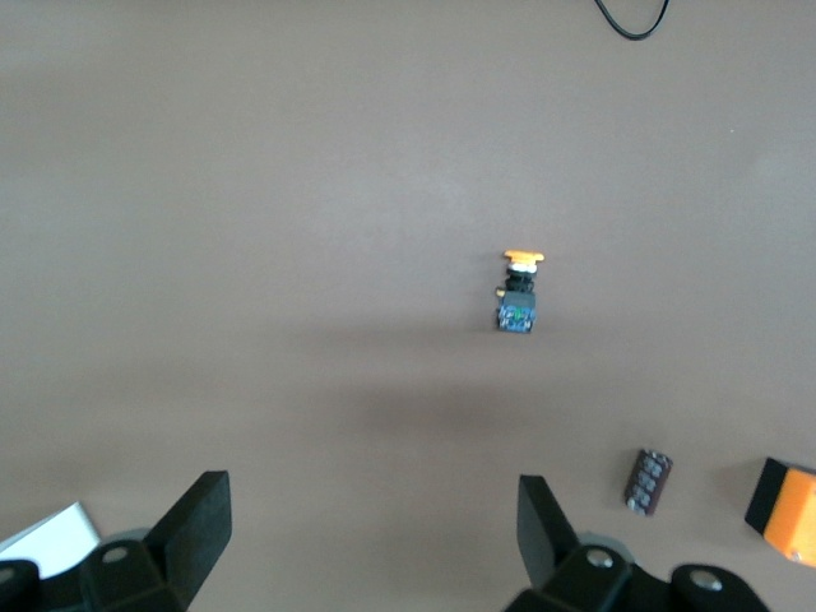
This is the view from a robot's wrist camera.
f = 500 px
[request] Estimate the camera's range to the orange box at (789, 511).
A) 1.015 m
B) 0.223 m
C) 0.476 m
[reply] C) 0.476 m
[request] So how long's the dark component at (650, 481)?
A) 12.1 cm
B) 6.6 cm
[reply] B) 6.6 cm
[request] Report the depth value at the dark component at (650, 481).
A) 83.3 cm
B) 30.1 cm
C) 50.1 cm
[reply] C) 50.1 cm
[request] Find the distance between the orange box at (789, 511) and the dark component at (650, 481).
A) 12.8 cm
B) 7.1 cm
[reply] A) 12.8 cm
